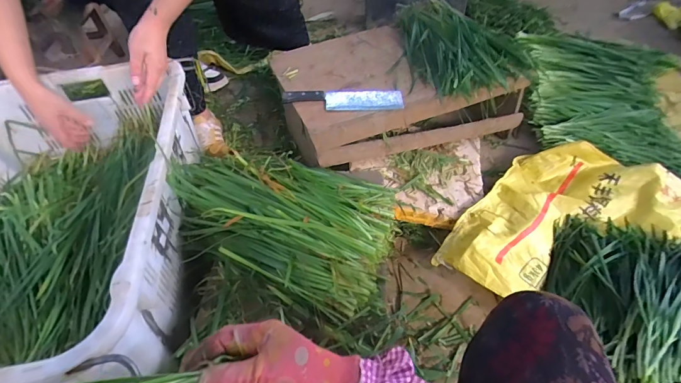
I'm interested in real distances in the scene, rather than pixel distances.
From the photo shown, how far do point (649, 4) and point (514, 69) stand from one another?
3.256 feet

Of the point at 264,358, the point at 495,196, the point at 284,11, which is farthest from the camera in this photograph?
the point at 284,11

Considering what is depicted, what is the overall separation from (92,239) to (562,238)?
3.181 feet

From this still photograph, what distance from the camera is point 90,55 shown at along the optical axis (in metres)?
1.381

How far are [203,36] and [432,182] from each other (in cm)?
104.8

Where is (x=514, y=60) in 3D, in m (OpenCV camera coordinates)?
(0.401, -0.301, 0.874)

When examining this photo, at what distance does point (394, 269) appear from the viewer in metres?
0.844

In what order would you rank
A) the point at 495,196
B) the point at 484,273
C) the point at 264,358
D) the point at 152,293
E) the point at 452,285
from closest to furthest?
the point at 264,358 < the point at 152,293 < the point at 484,273 < the point at 452,285 < the point at 495,196

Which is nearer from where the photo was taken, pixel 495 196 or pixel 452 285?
pixel 452 285

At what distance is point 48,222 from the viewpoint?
720 millimetres

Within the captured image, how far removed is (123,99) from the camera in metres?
0.863

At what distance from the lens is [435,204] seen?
879mm

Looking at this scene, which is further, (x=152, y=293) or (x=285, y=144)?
(x=285, y=144)

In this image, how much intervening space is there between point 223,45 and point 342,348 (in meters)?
1.283

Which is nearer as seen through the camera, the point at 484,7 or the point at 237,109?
the point at 237,109

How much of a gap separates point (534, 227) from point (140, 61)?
0.860 metres

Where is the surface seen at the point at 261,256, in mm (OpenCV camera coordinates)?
(-125, 103, 598)

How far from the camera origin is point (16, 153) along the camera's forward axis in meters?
0.874

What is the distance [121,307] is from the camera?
44.7 centimetres

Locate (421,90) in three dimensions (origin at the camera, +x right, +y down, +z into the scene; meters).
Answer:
(0.182, -0.227, 0.852)

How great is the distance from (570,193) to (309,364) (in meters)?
0.870

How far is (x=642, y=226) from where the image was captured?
0.859 m

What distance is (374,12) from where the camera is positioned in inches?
58.90
